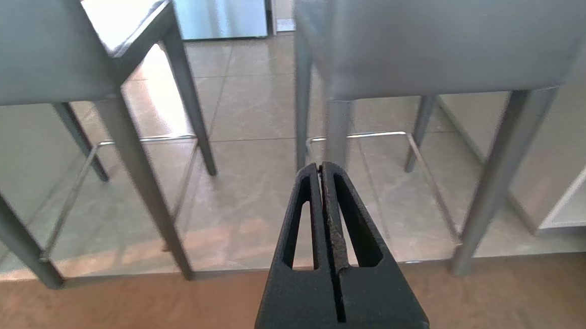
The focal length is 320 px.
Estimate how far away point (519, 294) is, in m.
0.815
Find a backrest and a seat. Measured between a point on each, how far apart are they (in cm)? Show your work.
Backrest: pixel (415, 47), depth ≈ 44.1 cm
Seat: pixel (61, 49), depth ≈ 45.4 cm
Offset in the image plane ≈ 49.6 cm
Depth offset = 45.4 - 44.1 = 1.3 cm
Straight-line distance = sqrt(offset in the image plane^2 + depth offset^2) = sqrt(49.6^2 + 1.3^2) = 49.6 cm
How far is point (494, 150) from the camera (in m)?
0.618
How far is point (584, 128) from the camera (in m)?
0.689
